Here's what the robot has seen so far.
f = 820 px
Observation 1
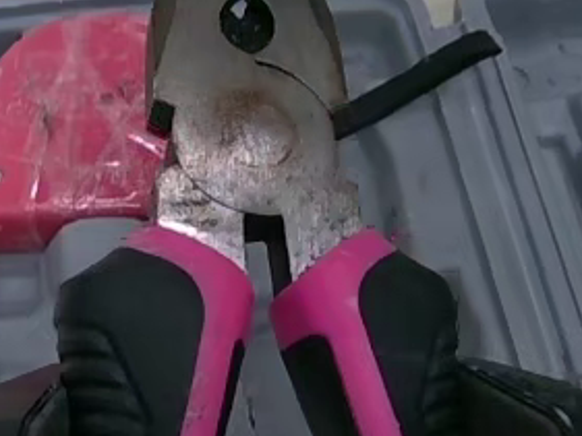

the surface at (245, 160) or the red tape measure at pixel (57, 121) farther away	red tape measure at pixel (57, 121)
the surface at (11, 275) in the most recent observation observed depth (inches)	7.1
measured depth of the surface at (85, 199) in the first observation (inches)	6.9
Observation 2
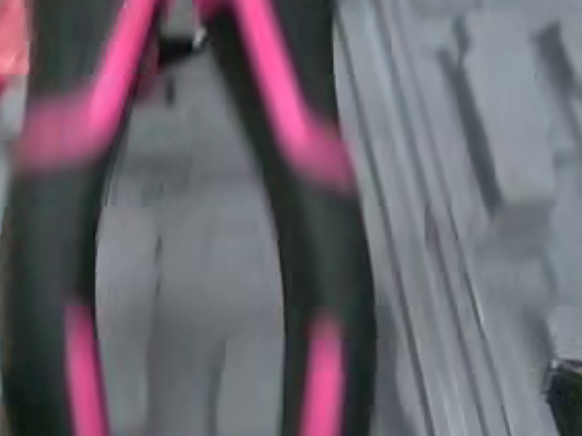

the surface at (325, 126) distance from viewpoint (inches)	4.7
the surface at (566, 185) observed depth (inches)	9.2
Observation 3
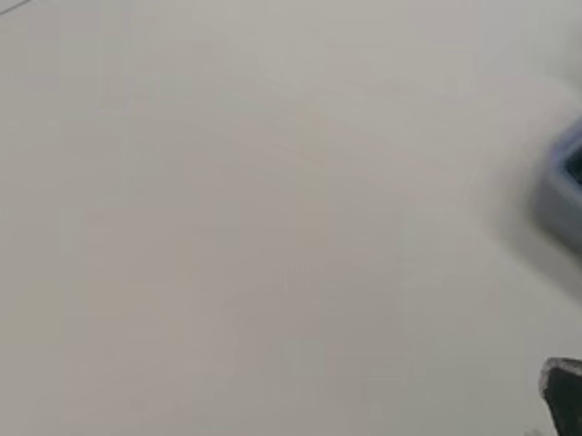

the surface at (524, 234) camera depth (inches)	10.1
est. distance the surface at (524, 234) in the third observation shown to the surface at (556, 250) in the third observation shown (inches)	0.4
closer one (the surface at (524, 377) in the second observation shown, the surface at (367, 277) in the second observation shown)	surface at (367, 277) in the second observation shown
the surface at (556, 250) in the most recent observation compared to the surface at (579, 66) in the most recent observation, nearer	surface at (556, 250) in the most recent observation
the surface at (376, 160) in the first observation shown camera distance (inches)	7.8
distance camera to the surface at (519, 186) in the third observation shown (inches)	10.6
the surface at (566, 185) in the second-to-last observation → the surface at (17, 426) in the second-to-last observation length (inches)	7.1
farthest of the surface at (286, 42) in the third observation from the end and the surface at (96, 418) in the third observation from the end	surface at (286, 42) in the third observation from the end
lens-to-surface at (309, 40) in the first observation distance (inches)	4.7
